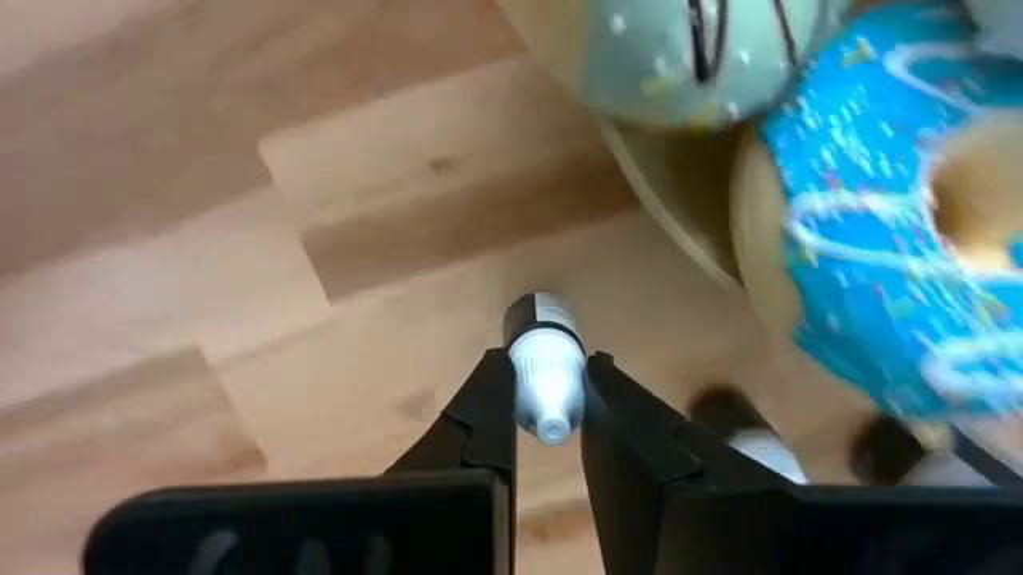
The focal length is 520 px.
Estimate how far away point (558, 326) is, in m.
0.110
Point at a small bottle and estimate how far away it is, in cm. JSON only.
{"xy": [541, 336], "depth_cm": 10.4}
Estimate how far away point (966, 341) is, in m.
0.090
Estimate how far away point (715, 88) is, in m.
0.077
